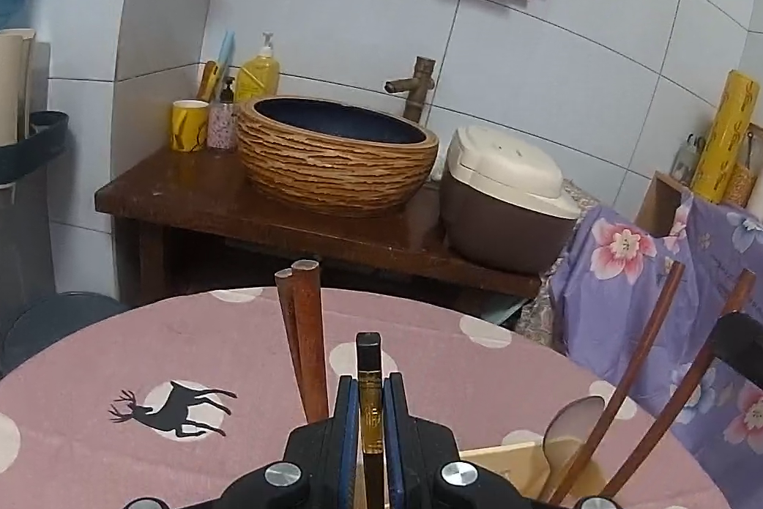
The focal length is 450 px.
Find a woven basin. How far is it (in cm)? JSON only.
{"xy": [337, 160], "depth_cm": 67.2}
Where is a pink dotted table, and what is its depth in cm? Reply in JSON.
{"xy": [77, 441], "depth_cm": 28.4}
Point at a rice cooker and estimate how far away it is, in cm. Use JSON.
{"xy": [506, 203], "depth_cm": 64.1}
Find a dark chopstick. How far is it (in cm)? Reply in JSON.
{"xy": [368, 368], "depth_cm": 12.4}
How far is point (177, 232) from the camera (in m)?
0.782
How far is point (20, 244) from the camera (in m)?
0.663
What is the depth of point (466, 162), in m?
0.667
